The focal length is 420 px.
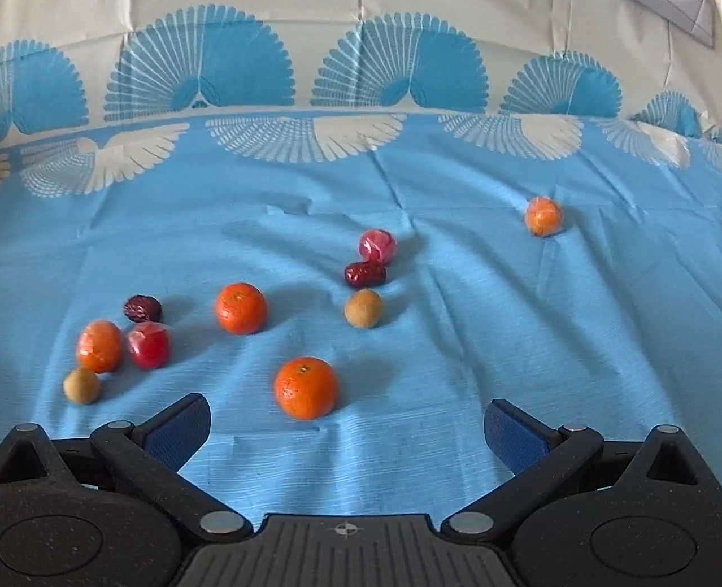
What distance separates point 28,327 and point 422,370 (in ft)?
1.076

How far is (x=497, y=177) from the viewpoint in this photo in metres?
0.466

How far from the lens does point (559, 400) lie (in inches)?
10.29

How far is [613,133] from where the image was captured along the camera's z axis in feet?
1.974

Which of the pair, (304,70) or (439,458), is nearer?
(439,458)

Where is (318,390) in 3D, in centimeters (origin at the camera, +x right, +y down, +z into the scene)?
(-2.4, 5.6, 23.9)

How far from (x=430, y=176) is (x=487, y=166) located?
0.087 metres

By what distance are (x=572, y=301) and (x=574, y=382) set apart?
8.7 cm

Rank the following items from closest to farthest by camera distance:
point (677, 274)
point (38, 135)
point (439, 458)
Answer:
point (439, 458), point (677, 274), point (38, 135)

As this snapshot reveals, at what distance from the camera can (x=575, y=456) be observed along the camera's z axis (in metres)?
0.076

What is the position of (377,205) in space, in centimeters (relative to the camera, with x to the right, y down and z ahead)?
(1.6, -8.7, 41.1)

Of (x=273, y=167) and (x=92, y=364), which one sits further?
(x=273, y=167)

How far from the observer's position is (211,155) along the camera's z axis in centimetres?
48.0

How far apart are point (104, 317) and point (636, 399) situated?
416 millimetres

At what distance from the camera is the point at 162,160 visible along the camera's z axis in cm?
46.8

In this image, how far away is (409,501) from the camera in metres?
0.211

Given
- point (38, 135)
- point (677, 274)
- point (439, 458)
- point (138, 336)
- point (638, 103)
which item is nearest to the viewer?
point (439, 458)

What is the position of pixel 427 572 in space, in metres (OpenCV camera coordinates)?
(0.009, 0.037, 0.047)

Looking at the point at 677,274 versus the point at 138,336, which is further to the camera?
the point at 677,274

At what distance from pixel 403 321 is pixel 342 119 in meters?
0.365

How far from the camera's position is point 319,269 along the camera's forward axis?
0.344 meters

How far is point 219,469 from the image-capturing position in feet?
0.714

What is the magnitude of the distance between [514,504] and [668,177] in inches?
27.85
